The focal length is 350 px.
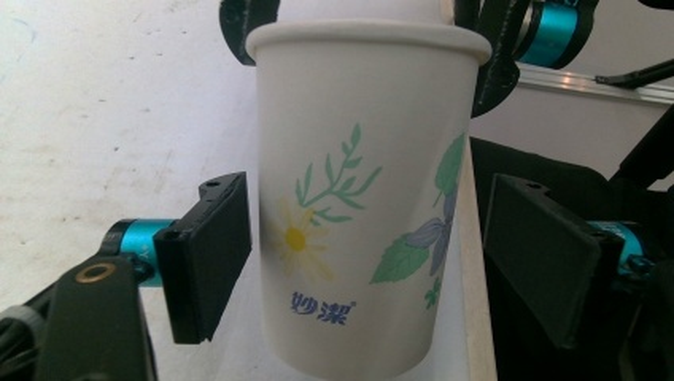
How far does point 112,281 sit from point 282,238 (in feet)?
0.12

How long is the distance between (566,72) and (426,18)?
1.00m

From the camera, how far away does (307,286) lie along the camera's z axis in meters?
0.09

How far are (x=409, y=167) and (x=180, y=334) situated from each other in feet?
0.20

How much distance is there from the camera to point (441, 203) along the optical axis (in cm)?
8.1

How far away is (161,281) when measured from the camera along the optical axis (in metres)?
0.08

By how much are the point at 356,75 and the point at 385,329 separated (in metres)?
0.06

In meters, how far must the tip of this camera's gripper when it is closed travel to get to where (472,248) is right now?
0.09

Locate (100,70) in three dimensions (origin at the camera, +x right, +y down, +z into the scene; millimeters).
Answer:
(-164, -83, 238)

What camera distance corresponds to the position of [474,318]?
159mm

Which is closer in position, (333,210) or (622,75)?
(333,210)

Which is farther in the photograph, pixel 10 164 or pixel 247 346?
pixel 10 164

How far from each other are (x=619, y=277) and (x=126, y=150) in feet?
0.75

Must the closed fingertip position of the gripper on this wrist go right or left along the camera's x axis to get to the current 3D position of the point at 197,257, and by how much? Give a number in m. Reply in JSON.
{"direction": "left", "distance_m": 0.039}

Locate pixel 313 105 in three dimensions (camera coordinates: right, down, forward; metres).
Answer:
(-0.005, -0.017, 0.069)

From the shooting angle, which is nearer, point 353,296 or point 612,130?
point 353,296

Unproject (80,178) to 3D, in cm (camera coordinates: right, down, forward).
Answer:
(-14.5, -0.6, 19.3)

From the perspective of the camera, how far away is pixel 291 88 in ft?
0.23

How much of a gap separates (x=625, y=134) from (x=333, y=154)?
1.14m

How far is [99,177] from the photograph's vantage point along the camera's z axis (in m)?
0.19

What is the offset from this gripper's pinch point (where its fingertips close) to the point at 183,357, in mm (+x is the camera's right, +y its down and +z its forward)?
(-76, 65, 35)

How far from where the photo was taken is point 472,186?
195 millimetres

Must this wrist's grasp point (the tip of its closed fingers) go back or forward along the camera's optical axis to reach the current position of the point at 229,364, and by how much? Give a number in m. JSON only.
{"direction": "forward", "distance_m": 0.034}

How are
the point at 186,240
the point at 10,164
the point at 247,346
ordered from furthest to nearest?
the point at 10,164 > the point at 247,346 > the point at 186,240

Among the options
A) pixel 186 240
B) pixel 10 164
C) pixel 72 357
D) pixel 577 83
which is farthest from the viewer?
pixel 577 83

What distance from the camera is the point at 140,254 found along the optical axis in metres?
0.07

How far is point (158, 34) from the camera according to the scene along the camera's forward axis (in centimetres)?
25.9
